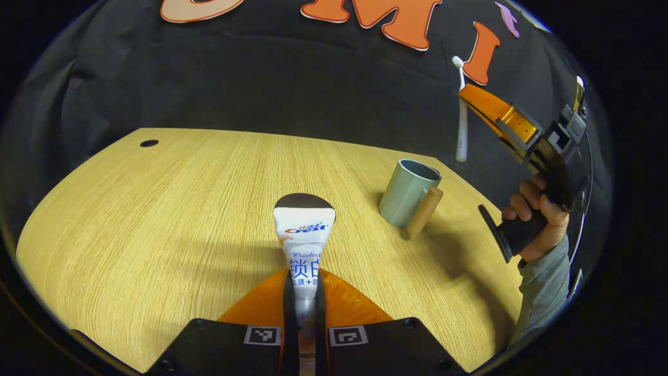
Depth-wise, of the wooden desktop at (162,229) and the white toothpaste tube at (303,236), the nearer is the white toothpaste tube.
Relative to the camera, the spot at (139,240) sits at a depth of 17.7 cm.
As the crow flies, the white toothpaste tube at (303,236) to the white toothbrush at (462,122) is 21.4 cm.
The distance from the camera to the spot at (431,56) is 44.8 cm.
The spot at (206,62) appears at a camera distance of 35.7 cm.
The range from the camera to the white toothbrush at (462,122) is 19.1 cm.
